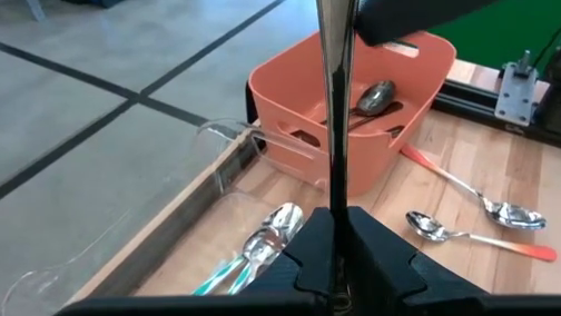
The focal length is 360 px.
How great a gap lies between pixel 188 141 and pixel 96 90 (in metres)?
0.741

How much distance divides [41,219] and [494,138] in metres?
1.587

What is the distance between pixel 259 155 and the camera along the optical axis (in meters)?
0.504

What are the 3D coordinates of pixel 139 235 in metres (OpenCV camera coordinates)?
(-0.152, 0.084, 0.400)

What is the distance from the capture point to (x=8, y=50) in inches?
96.79

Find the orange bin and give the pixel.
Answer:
(348, 125)

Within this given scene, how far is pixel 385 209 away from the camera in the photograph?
1.418 ft

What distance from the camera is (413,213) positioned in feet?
1.320

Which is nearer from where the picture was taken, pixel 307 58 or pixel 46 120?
pixel 307 58

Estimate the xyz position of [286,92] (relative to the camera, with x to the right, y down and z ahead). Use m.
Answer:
(0.010, -0.092, 0.510)

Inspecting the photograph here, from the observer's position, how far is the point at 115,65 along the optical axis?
230.1 cm

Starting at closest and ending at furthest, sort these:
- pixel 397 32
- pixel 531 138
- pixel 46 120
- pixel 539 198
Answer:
pixel 397 32 < pixel 539 198 < pixel 531 138 < pixel 46 120

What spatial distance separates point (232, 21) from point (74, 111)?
4.304 feet

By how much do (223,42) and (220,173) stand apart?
221.3cm

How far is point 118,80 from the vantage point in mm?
2172

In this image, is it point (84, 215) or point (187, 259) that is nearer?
point (187, 259)

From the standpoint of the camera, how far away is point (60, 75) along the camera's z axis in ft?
7.287

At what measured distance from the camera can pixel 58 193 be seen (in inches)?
61.24
